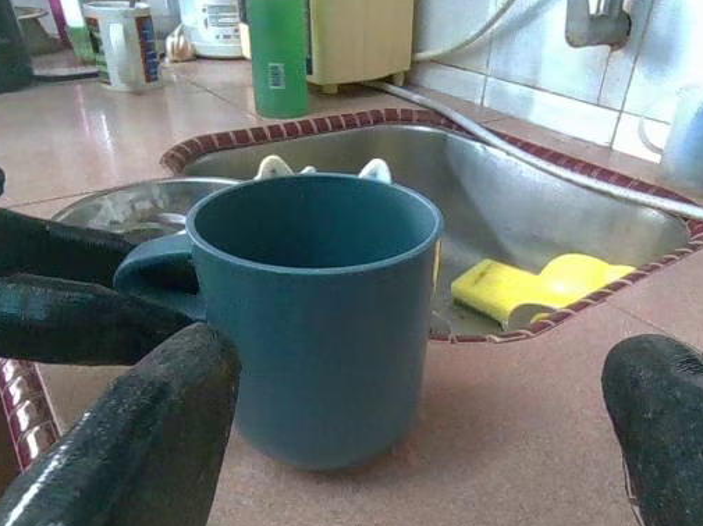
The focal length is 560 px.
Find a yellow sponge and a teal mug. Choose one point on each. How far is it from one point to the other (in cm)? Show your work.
Yellow sponge: pixel (494, 288), depth ≈ 59.1 cm
Teal mug: pixel (316, 244), depth ≈ 23.3 cm
Difference across the image ≈ 14.3 cm
Depth difference = 59.1 - 23.3 = 35.8 cm
Total distance = sqrt(difference across the image^2 + depth difference^2) = sqrt(14.3^2 + 35.8^2) = 38.6 cm
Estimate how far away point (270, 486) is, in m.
0.210
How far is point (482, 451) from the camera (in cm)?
22.9
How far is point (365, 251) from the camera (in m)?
0.230
